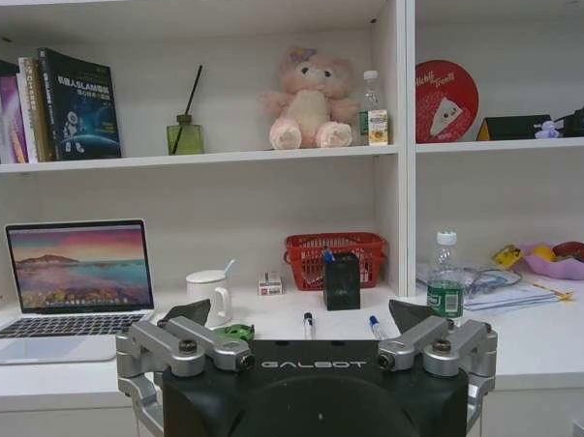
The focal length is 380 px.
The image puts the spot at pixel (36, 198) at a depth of 1.053 m.
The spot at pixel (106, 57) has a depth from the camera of 1.011 m.
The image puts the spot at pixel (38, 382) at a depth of 0.556 m.
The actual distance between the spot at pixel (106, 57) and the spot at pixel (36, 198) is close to 0.445 m.
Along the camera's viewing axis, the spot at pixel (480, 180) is 1.082 m out.
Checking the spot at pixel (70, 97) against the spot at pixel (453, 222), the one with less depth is the spot at pixel (70, 97).
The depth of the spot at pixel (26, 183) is 1.015 m.
